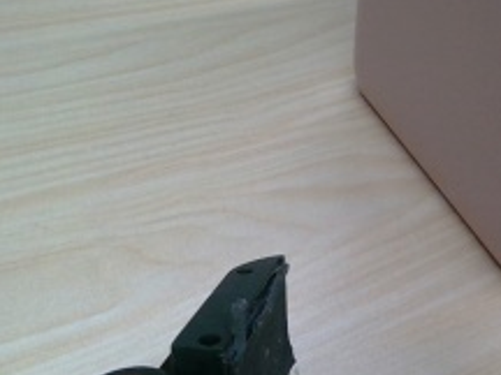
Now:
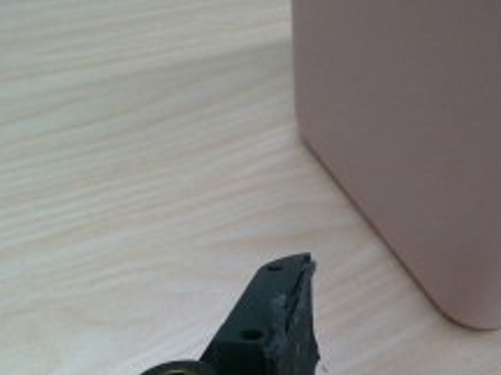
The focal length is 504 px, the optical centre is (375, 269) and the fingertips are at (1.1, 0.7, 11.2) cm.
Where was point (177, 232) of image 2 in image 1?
[235, 178]
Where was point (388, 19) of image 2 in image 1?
out of view
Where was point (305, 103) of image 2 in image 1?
[362, 58]
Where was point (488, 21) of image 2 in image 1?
out of view
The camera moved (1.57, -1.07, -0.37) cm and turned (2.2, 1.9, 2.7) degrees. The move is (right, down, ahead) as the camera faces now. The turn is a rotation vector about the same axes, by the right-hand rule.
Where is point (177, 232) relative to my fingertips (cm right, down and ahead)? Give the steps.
Match in image 1: (235, 178)
Lens distortion: small
Corrected for the turn = (235, 178) rotated by (-2.2, -1.9, -2.7) degrees = (214, 204)
Shift in x = 214 - 177 = 37 px
Pixels from centre = 214 - 375 = -161 px
Depth = (focal length * move right - pixels from centre * move ahead) / shift = (504 * 1.57 - (-161) * (-0.37)) / 37 = (791.28 - 59.57) / 37 = 731.71 / 37 = 19.8 cm
Right of the camera = (x - centre x) * depth / focal length = (177 - 375) * 19.8 / 504 = -7.8 cm
Down from the camera = (y - centre y) * depth / focal length = (232 - 269) * 19.8 / 504 = -1.5 cm
From the fingertips = (right, down, depth) - fingertips = (-7.8, -1.5, 19.8) - (1.1, 0.7, 11.2) = (-8.9, -2.2, 8.6) cm
Would closing now pinch that exact spot? no
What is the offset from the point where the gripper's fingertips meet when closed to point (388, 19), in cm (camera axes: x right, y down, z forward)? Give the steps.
Match in image 1: out of view, so can't triangulate
Depth by eye ≈ 14.3 cm
Right of the camera = (x - centre x) * depth / focal length = (388 - 375) * 14.3 / 504 = 0.4 cm
Down from the camera = (y - centre y) * depth / focal length = (19 - 269) * 14.3 / 504 = -7.1 cm
From the fingertips = (right, down, depth) - fingertips = (0.4, -7.1, 14.3) - (1.1, 0.7, 11.2) = (-0.7, -7.8, 3.1) cm
Would closing now pinch that exact spot? no
